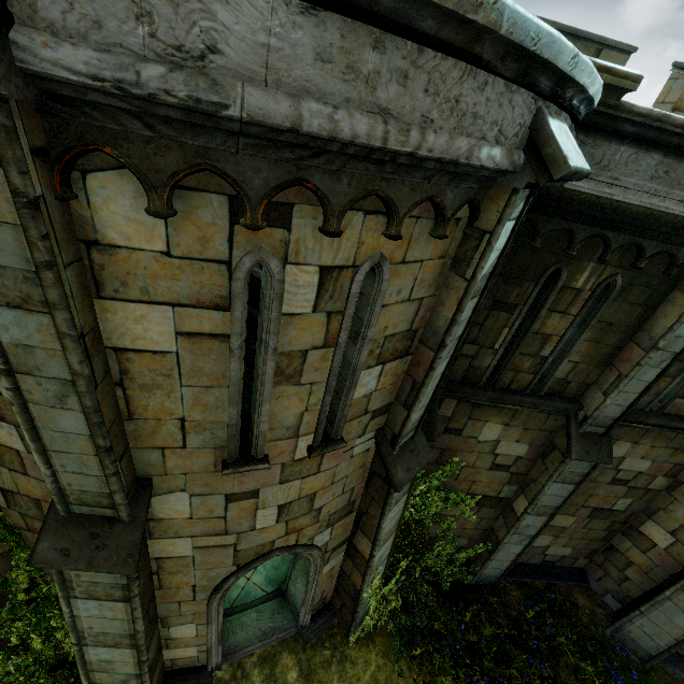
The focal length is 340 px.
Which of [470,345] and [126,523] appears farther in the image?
[470,345]

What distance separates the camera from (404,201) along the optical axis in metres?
2.71

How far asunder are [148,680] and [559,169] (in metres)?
8.26

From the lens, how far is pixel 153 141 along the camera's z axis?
197cm

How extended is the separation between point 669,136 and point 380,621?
9.77 meters

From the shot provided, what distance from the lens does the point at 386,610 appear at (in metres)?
7.56

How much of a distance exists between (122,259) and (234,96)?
138 centimetres

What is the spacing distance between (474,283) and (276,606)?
8.37 metres

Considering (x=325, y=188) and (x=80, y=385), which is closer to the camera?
(x=325, y=188)

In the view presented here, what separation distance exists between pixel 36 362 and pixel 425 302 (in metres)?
3.51

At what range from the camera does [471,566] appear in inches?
353

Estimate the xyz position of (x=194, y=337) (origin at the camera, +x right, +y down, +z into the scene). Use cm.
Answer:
(-124, -4, 288)

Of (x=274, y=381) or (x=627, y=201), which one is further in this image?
(x=627, y=201)

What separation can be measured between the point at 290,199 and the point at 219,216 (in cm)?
50

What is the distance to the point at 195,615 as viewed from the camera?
5687 mm

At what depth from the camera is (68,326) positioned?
90.8 inches

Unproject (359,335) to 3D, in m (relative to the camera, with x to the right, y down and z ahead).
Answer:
(0.18, -0.07, 3.51)

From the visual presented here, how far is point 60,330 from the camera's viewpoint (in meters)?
2.30

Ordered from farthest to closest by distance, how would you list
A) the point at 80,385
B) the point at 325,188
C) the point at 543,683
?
the point at 543,683 → the point at 80,385 → the point at 325,188

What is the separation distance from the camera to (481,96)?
231 cm

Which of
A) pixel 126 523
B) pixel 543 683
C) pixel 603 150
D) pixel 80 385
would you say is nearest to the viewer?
pixel 80 385

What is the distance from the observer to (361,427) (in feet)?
15.6

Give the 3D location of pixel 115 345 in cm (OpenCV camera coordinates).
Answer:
(-185, 3, 281)
